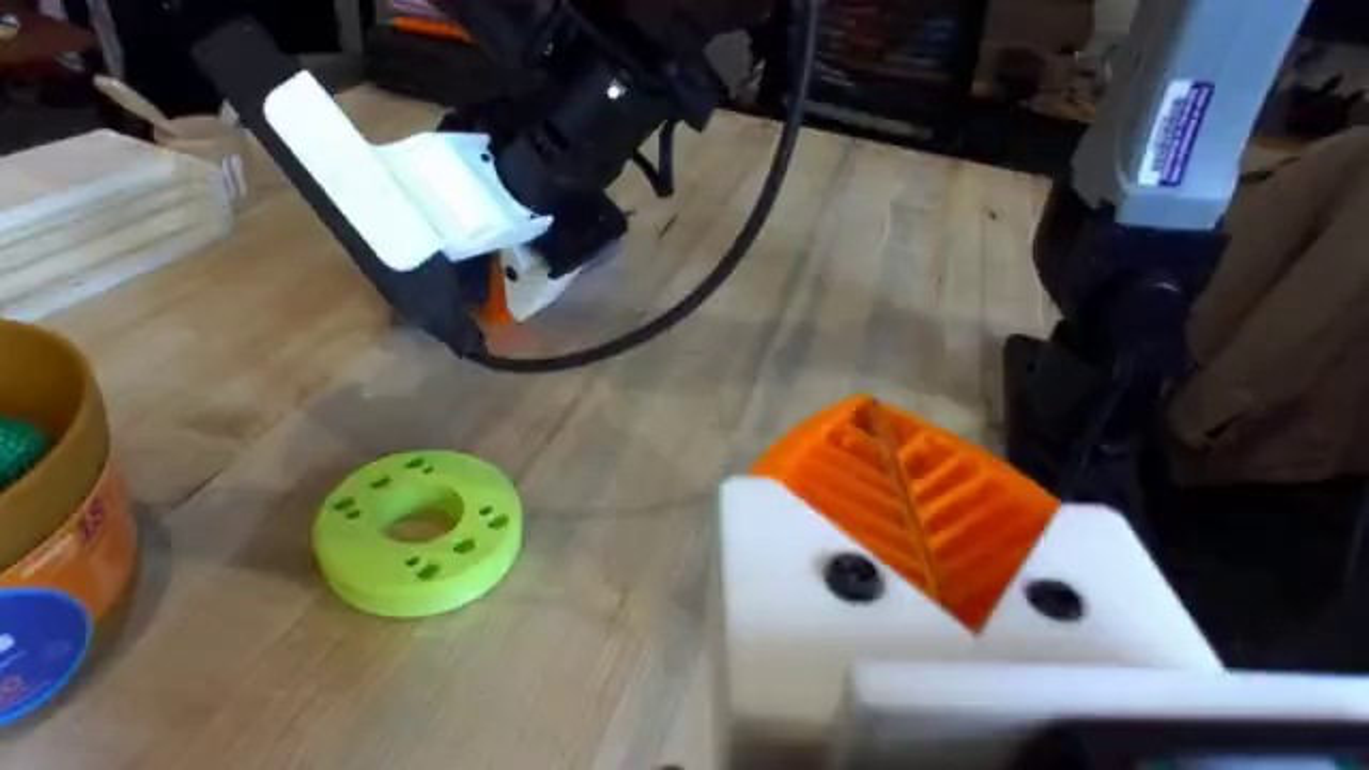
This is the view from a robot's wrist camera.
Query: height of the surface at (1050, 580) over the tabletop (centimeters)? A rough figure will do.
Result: 22
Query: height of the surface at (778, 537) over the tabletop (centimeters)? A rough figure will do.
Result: 21
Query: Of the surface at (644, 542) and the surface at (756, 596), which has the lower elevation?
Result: surface at (644, 542)
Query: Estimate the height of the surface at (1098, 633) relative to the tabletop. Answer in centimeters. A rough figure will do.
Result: 22
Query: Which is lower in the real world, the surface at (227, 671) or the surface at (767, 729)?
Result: surface at (227, 671)
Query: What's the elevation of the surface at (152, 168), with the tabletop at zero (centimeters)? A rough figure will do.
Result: 5
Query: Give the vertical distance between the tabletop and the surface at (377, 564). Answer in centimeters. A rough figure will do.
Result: 2
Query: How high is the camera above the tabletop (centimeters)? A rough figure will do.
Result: 28
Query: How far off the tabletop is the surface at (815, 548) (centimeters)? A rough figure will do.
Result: 21
